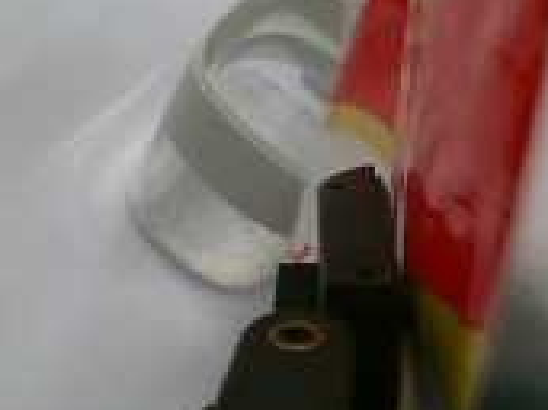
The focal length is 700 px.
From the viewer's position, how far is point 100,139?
302 millimetres

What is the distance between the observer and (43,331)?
0.259 metres

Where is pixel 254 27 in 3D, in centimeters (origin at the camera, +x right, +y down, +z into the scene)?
(-0.6, -6.2, 24.3)

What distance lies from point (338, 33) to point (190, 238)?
9.4cm

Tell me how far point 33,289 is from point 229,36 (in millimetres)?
120

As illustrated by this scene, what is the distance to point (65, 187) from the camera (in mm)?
287

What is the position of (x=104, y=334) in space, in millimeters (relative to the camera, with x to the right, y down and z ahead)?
(-64, 49, 267)

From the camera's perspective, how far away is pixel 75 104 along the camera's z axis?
304 mm

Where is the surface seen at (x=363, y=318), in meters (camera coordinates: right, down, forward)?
(0.011, 0.014, 0.084)

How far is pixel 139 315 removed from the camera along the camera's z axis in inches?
10.82

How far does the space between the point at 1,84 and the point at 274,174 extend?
0.146 m

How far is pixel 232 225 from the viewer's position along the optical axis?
24.2 centimetres

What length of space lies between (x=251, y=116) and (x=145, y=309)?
0.309ft

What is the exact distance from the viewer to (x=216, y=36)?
0.725ft

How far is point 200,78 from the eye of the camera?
0.684 feet

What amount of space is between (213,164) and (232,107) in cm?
2.4

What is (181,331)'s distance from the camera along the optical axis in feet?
0.911
